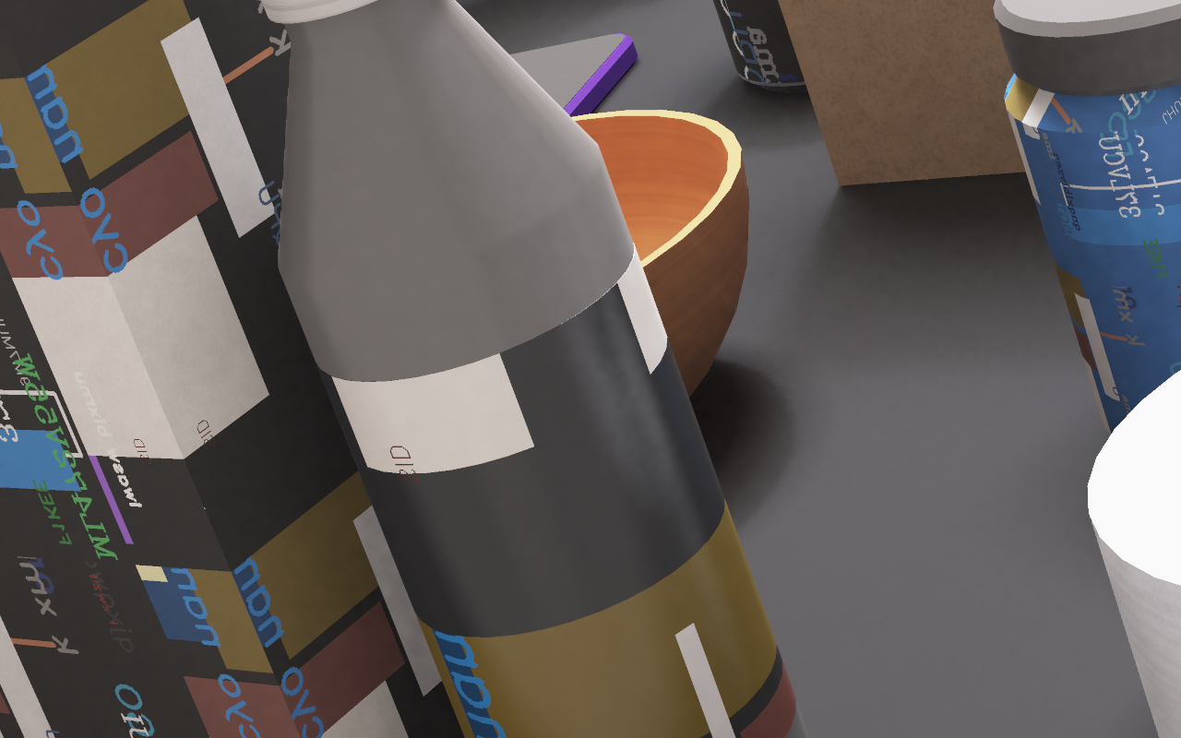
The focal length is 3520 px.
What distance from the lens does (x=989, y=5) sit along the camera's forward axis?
0.834 meters

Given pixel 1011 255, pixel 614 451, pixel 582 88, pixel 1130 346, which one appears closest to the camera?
pixel 614 451

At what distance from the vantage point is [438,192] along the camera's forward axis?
55.7cm

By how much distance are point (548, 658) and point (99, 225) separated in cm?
10.3

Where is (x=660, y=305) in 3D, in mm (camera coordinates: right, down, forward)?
(14, -13, 729)

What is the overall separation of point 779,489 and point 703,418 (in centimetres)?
5.1

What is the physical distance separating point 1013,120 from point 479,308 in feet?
0.495

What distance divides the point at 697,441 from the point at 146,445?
0.093 meters

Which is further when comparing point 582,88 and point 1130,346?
point 582,88

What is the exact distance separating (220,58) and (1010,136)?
0.993ft

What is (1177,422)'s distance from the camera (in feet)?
1.937

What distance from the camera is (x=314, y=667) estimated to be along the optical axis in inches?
24.10

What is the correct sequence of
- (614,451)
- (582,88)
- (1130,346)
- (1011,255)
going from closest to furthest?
1. (614,451)
2. (1130,346)
3. (1011,255)
4. (582,88)

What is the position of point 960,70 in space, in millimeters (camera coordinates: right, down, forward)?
(89, -72, 848)

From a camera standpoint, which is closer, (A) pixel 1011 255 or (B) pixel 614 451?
(B) pixel 614 451

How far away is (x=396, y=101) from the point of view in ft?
1.828

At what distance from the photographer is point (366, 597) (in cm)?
62.1

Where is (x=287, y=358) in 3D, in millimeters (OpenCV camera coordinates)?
(-52, -2, 607)

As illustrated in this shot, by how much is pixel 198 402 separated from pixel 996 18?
175 millimetres

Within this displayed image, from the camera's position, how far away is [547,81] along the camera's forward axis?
3.344 feet

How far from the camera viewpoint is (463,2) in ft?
3.798

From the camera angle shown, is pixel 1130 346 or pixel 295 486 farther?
pixel 1130 346

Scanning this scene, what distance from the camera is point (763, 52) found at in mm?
957
